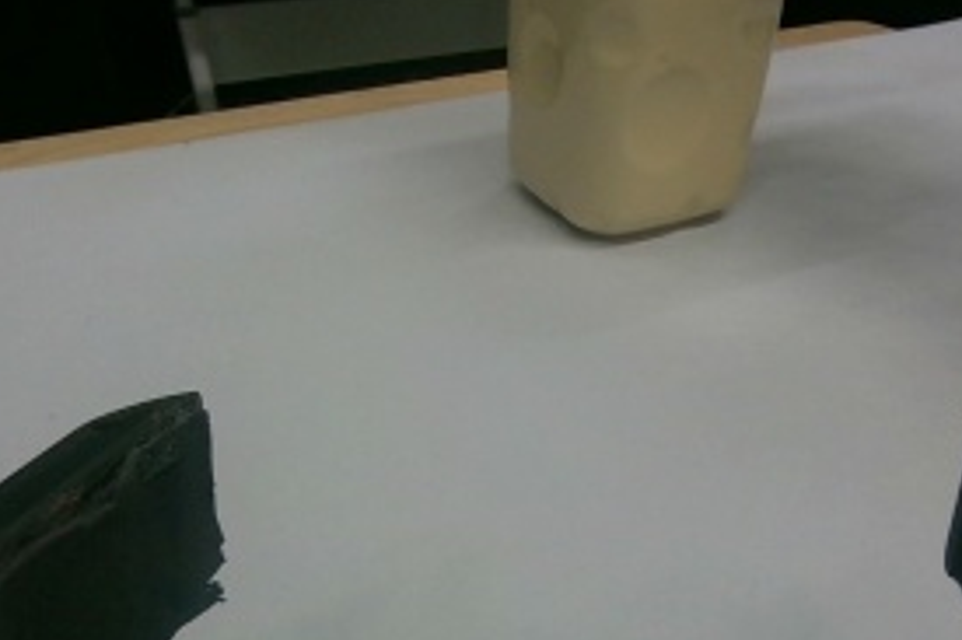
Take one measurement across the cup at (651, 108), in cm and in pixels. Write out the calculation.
Actual size ~ 9.8 cm
Opposite edges: (508, 108), (757, 108)
Size in the image = 757 - 508 = 249 px
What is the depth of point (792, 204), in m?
0.34
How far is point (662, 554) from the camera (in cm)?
18.8
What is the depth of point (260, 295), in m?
0.27
